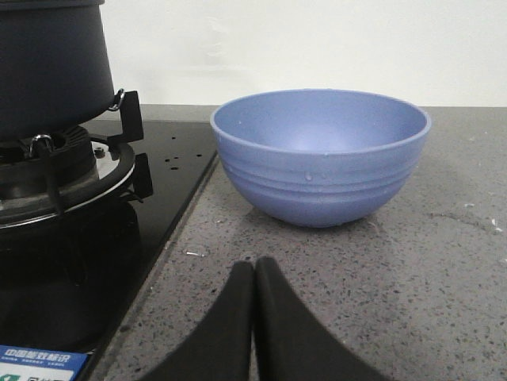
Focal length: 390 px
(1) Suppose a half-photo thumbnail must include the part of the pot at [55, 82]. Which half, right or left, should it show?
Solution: left
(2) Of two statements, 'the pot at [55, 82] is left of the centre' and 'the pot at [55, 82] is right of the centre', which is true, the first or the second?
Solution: the first
